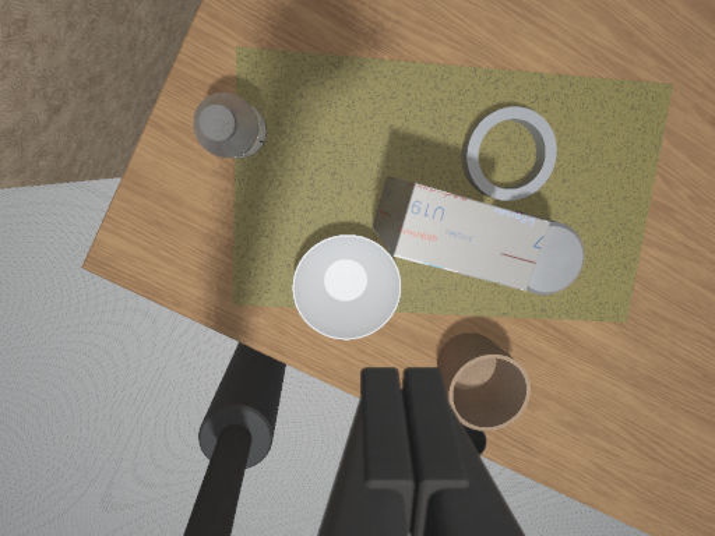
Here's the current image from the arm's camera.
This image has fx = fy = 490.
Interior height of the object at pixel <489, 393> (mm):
81 mm
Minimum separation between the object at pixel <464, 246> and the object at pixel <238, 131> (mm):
140 mm
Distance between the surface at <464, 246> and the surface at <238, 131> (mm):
224 mm
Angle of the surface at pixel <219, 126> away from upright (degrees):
90°
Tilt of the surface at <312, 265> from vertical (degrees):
42°
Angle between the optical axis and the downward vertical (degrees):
13°
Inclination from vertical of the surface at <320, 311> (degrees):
43°
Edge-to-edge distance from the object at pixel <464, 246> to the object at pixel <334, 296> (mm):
10 mm
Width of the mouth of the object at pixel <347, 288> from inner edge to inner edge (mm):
117 mm
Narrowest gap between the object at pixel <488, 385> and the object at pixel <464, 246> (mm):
97 mm
